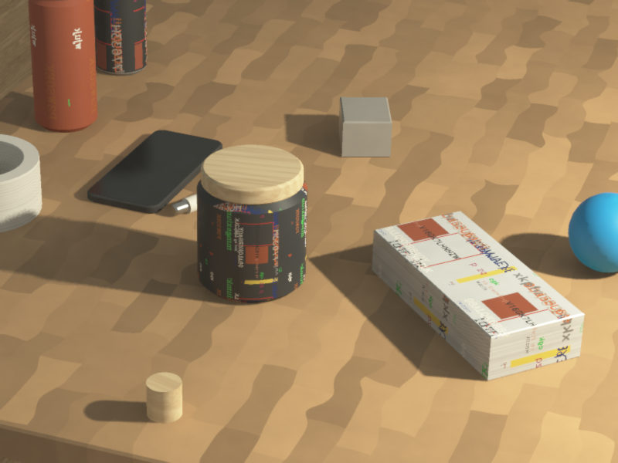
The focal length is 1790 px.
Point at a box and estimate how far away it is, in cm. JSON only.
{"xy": [477, 295], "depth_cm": 138.7}
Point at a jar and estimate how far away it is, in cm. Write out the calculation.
Location: (252, 224)
Edges: (252, 145), (252, 302)
Size in the image = 302 − 145 = 157 px
True size ≈ 12.9 cm
Distance from the camera = focal length × true size ÷ size in the image = 1790 × 12.9 ÷ 157 = 147.1 cm
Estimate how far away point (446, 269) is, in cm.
142.1
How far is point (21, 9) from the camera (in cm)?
404.7
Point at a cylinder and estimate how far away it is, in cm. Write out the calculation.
Location: (164, 397)
Edges: (164, 373), (164, 422)
Size in the image = 422 − 373 = 49 px
True size ≈ 3.6 cm
Distance from the camera = focal length × true size ÷ size in the image = 1790 × 3.6 ÷ 49 = 131.5 cm
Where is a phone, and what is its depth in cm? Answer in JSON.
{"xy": [154, 171], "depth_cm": 163.2}
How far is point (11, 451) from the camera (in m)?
1.294
